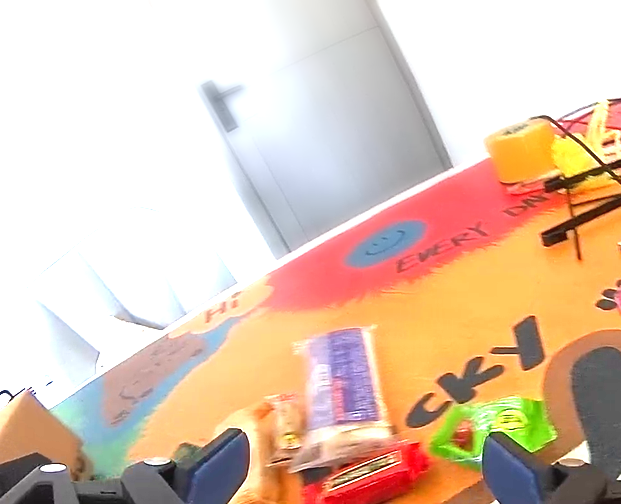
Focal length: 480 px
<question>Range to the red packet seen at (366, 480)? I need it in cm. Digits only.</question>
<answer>21.4</answer>
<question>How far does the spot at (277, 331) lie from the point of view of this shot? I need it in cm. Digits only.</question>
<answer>45.9</answer>
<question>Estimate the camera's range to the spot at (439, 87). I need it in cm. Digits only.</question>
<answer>172.0</answer>
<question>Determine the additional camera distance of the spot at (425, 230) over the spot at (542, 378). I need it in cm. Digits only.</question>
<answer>25.7</answer>
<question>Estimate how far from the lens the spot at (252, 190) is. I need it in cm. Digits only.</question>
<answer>202.4</answer>
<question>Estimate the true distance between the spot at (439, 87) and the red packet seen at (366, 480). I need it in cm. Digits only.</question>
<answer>174.1</answer>
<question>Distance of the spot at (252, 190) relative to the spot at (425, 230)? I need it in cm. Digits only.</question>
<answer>159.1</answer>
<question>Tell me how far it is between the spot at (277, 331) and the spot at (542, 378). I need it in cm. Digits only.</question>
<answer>27.4</answer>
